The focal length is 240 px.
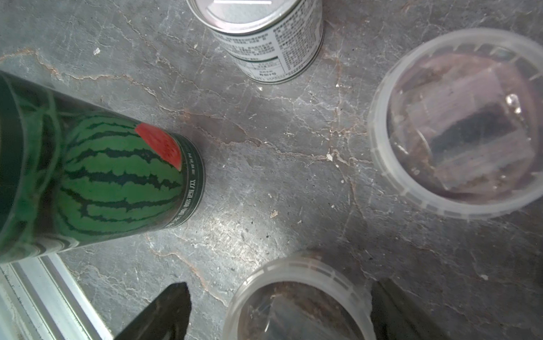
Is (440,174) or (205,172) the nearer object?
(440,174)

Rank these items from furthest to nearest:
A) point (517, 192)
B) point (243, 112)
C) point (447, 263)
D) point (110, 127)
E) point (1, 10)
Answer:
1. point (1, 10)
2. point (243, 112)
3. point (447, 263)
4. point (110, 127)
5. point (517, 192)

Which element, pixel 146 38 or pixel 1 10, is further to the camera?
pixel 1 10

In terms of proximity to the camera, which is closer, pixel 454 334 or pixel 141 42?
pixel 454 334

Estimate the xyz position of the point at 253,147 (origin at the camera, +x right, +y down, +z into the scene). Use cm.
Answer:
(-1.4, -1.6, 18.0)

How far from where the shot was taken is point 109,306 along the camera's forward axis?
0.20 metres

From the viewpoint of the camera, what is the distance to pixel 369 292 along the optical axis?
15.1cm

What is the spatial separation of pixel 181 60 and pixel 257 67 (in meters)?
0.09

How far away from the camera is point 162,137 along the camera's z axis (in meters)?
0.16

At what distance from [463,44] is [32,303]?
362 mm

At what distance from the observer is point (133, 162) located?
123mm

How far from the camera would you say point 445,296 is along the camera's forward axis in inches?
5.49

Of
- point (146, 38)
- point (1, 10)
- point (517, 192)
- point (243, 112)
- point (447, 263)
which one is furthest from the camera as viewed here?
point (1, 10)

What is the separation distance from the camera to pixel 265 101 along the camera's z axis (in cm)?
18.1

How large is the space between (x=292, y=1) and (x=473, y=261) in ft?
0.56

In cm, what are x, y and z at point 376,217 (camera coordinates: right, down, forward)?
(6.9, 2.9, 15.3)

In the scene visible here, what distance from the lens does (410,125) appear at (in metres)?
0.10

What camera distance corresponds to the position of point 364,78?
0.16 metres

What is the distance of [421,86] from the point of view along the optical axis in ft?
0.32

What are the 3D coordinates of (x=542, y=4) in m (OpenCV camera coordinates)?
(0.167, -0.095, 0.137)

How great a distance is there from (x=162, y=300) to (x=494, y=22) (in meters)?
0.23

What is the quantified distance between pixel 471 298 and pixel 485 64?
4.84 inches
